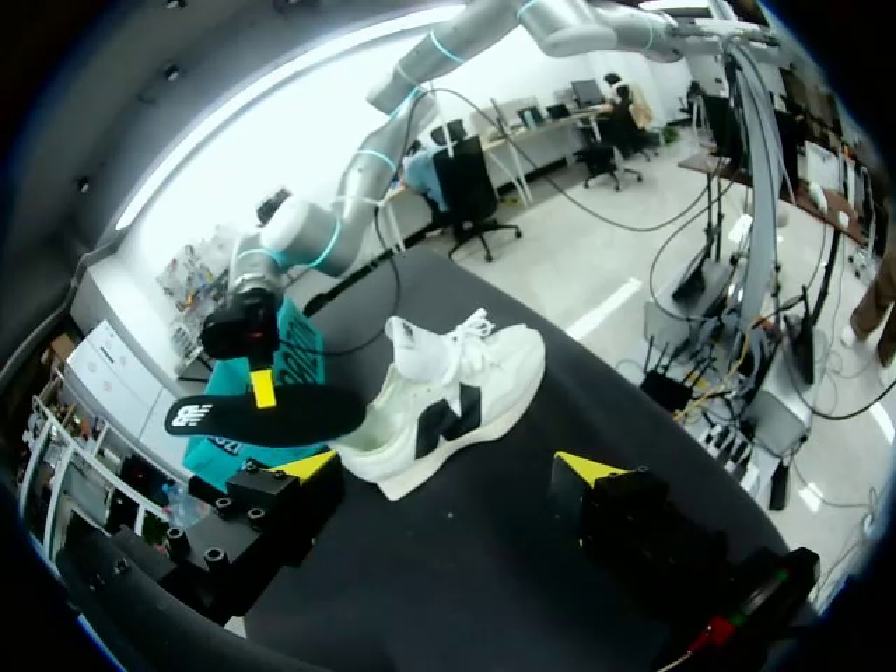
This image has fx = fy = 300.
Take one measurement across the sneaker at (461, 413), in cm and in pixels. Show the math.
Physical span ≈ 15.3 cm
Edges: (386, 378), (503, 434)
Apparent span = sqrt((503 - 386)^2 + (434 - 378)^2) = 130 px
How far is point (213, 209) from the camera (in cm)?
212.2
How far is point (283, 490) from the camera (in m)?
0.063
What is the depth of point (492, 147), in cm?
239.6
